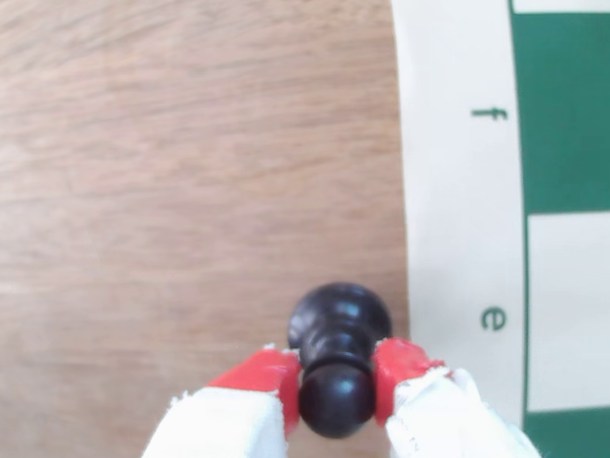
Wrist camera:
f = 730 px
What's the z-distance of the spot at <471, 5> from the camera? Close to 124 mm.
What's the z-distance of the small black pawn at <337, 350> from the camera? Close to 114 mm.
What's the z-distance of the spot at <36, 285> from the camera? Close to 151 mm.
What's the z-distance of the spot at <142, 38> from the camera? Close to 138 mm.
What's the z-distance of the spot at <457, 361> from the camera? Close to 132 mm.
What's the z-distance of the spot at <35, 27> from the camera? Close to 143 mm.
